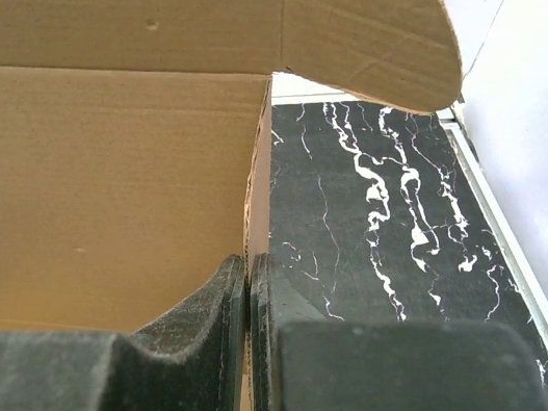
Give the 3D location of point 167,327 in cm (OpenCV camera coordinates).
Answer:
(-2.1, 2.4, 7.9)

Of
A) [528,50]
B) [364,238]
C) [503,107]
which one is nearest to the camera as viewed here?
[364,238]

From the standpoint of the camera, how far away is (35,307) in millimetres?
230

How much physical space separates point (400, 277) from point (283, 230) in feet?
0.371

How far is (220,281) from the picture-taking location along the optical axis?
0.365ft

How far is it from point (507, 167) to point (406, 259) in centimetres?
17.8

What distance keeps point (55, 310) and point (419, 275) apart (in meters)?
0.284

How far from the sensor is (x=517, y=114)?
1.414 ft

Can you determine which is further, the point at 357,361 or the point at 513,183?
the point at 513,183

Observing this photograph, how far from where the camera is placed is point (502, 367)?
0.031 meters

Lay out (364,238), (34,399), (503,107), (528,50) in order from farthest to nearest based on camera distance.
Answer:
(503,107)
(528,50)
(364,238)
(34,399)

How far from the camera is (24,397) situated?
29 mm

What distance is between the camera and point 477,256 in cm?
37.2

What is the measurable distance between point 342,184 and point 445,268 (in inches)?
4.99

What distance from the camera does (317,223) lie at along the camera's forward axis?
0.390 metres

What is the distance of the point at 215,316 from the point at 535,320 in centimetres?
34.8

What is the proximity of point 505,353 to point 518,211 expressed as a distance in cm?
44.5

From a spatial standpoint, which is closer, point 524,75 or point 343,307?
point 343,307

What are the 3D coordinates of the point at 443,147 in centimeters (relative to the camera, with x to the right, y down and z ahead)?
(18.8, -6.4, 45.4)

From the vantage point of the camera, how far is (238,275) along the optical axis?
12.1 cm

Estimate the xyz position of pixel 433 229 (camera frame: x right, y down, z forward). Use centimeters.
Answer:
(15.1, 2.3, 38.8)

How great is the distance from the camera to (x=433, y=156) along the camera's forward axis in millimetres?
445

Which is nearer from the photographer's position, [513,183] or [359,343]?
[359,343]
